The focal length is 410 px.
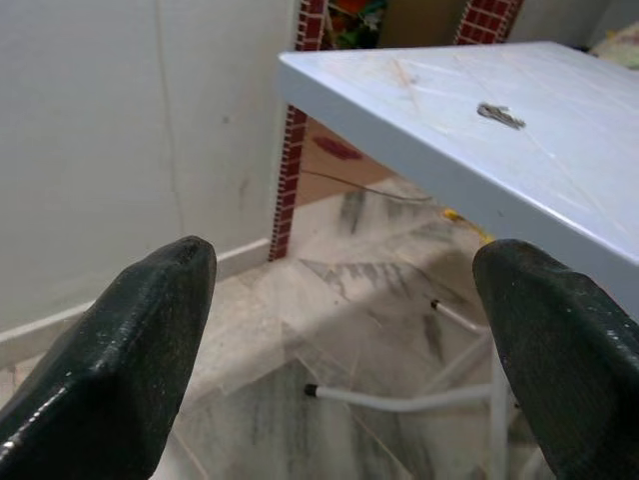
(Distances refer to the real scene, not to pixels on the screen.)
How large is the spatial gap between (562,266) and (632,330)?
20 mm

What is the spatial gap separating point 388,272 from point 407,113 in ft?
2.972

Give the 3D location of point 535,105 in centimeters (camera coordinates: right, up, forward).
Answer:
(25.8, 15.7, 47.7)

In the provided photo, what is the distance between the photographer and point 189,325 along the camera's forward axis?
83 mm

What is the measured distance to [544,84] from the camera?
0.576 m

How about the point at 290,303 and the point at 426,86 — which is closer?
the point at 426,86

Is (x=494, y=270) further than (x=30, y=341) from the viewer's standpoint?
No

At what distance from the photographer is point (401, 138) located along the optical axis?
0.348 metres

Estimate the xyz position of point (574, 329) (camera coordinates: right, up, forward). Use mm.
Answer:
(41, -15, 65)

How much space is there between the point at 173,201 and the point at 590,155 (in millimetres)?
769

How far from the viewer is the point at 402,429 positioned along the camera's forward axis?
2.859 ft

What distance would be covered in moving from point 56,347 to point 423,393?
3.192 ft

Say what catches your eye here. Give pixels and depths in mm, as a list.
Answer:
- white table leg (399,401): 800 mm
- keys (499,114): 419 mm

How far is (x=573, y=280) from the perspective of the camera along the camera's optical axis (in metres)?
0.072

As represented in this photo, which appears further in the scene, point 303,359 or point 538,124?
point 303,359

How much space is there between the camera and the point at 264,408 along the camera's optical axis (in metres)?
0.867

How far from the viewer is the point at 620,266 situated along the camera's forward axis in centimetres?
25.1

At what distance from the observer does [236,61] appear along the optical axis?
810mm
